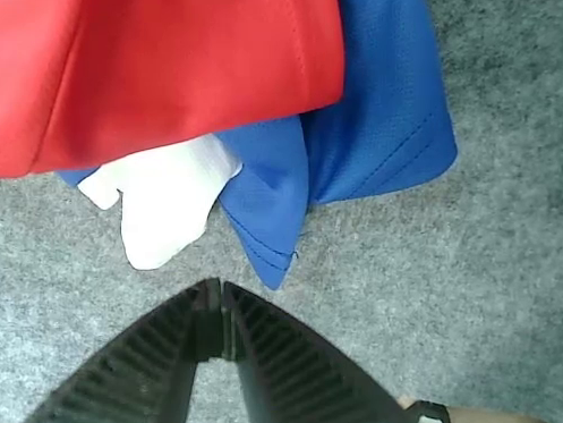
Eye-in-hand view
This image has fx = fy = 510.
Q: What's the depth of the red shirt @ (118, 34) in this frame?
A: 12.1 cm
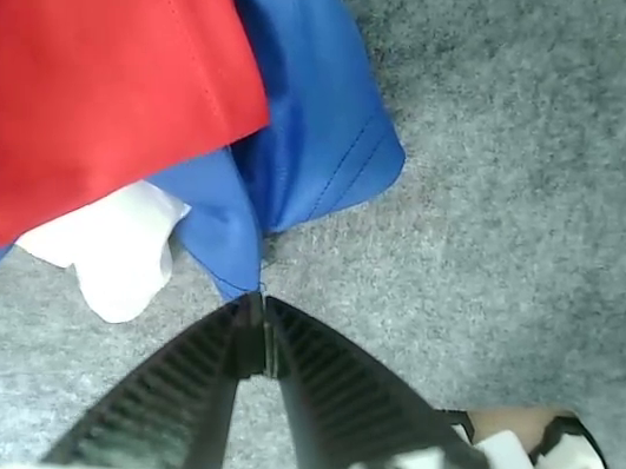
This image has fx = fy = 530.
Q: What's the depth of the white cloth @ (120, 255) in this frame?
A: 18.0 cm
